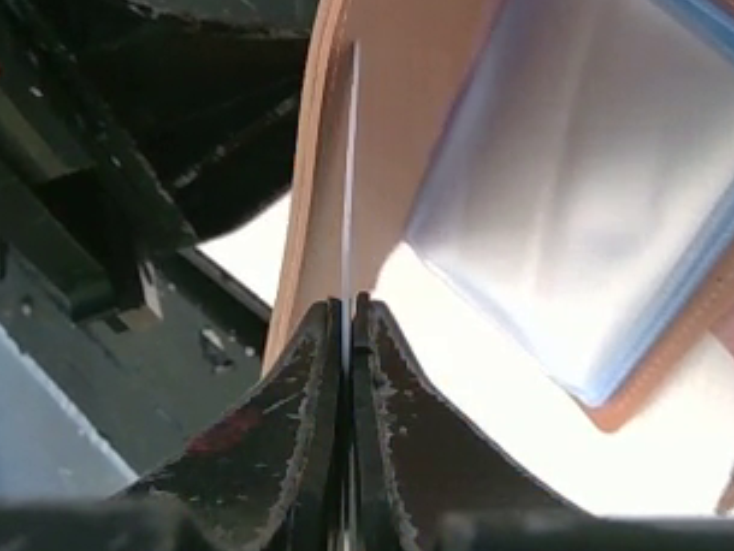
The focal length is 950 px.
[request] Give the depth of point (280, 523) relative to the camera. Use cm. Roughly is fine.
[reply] Depth: 7 centimeters.
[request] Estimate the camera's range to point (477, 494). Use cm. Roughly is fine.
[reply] I'd say 8 centimeters.
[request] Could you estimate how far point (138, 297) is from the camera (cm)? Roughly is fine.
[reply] 20 centimeters, roughly.
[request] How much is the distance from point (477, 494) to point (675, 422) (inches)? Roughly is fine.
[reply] Around 6 inches.
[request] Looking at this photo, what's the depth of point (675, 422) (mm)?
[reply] Point (675, 422) sits about 221 millimeters away.
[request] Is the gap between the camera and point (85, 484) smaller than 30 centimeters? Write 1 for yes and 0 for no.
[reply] 0
